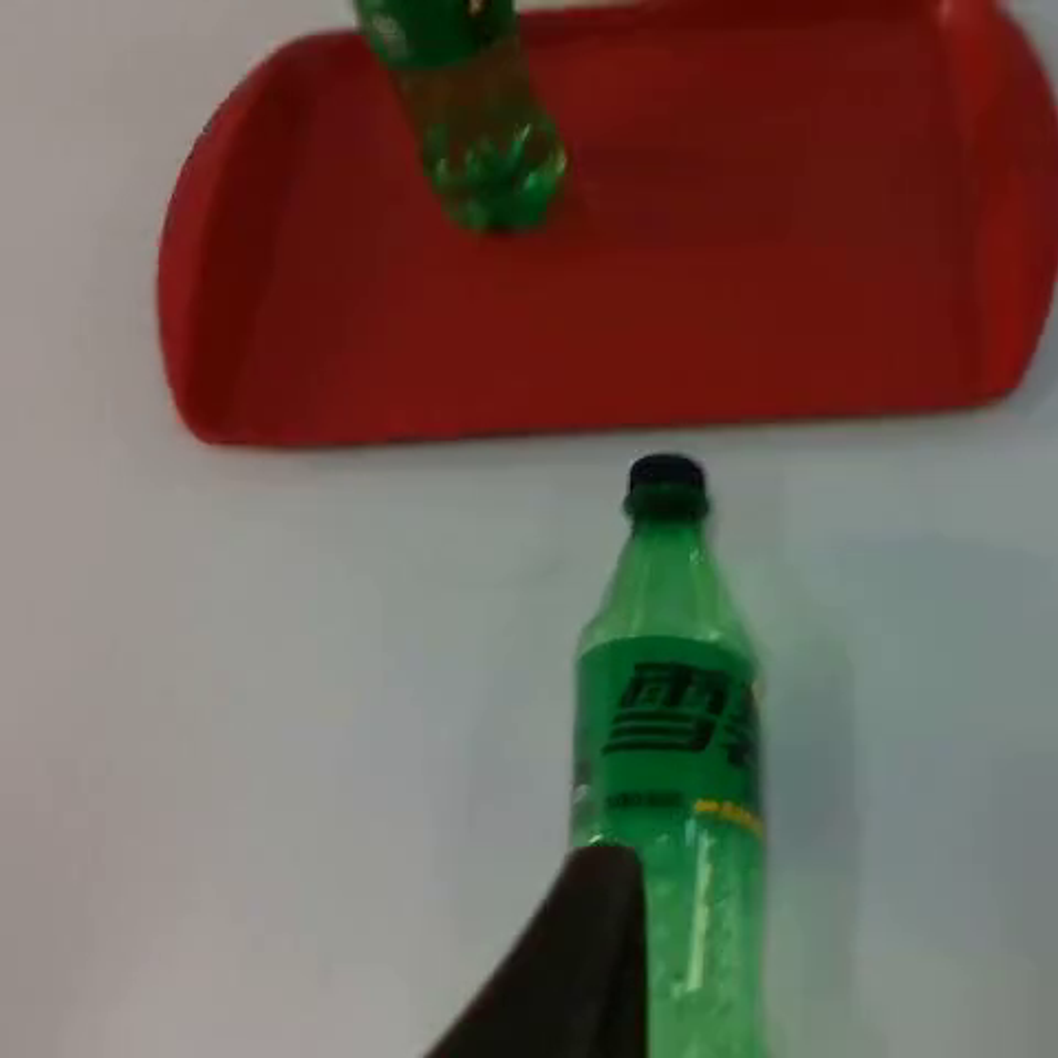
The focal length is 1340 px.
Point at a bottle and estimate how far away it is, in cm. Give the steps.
Location: (668, 671)
Opposite edges: (576, 756), (757, 756)
Size in pixels = 757 − 576 = 181 px
Real size ≈ 5.6 cm
Distance = focal length × real size / size in pixels = 1340 × 5.6 / 181 = 41.5 cm
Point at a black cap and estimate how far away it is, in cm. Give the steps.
Location: (664, 483)
Opposite edges: (630, 484), (707, 487)
Size in pixels = √((707 − 630)² + (487 − 484)²) = 77 px
Real size ≈ 2.8 cm
Distance = focal length × real size / size in pixels = 1340 × 2.8 / 77 = 48.7 cm
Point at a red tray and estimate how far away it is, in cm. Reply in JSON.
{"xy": [805, 221], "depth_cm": 58.3}
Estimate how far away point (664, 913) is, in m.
0.381
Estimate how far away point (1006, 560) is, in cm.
48.2
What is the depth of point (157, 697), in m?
0.505
